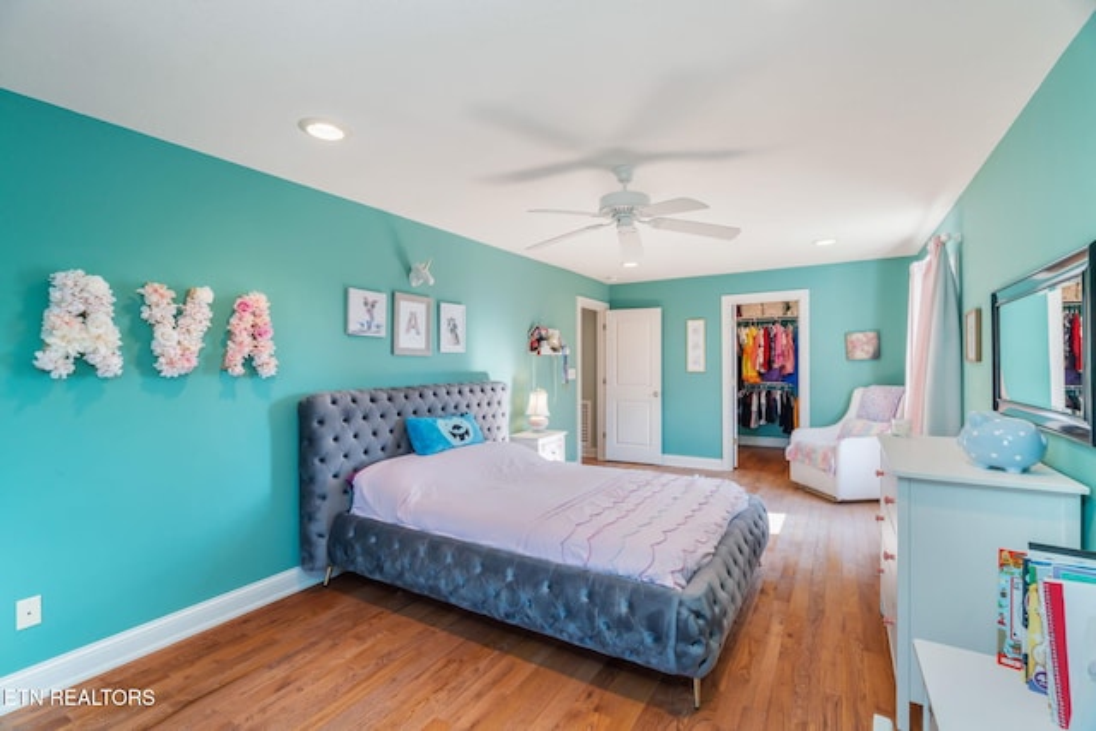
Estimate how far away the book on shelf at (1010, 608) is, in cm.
119.0
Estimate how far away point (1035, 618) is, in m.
1.095
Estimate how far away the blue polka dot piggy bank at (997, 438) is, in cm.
177.2
